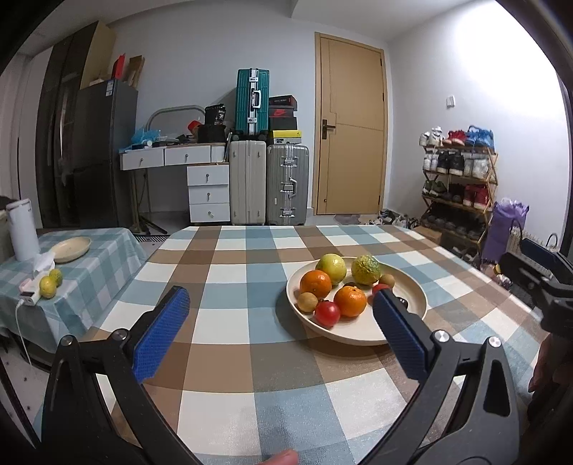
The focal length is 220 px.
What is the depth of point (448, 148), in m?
1.324
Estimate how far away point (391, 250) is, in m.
0.466
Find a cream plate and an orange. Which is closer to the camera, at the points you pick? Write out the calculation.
Cream plate: at (361, 330), depth ~ 23.1 cm
Orange: at (315, 281), depth ~ 27.8 cm
Depths: 23.1 < 27.8
Closer to the camera: cream plate
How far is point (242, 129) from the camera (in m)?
1.705
